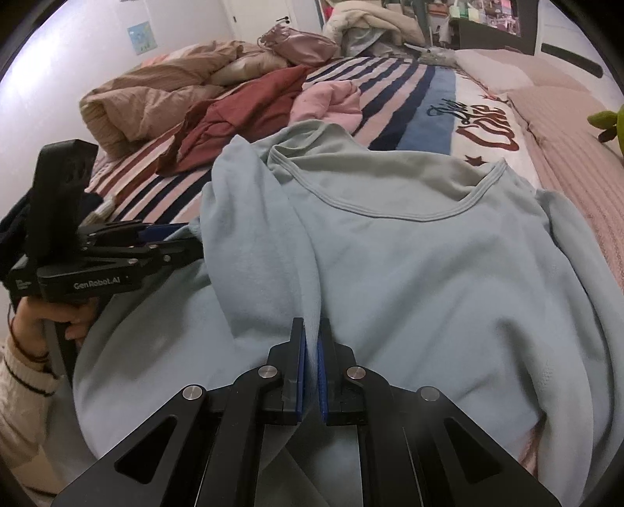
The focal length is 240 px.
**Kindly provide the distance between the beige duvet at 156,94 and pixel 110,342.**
728 mm

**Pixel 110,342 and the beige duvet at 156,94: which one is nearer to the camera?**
pixel 110,342

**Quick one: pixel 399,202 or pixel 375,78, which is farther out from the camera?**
pixel 375,78

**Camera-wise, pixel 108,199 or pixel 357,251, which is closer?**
pixel 357,251

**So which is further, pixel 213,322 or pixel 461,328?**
pixel 213,322

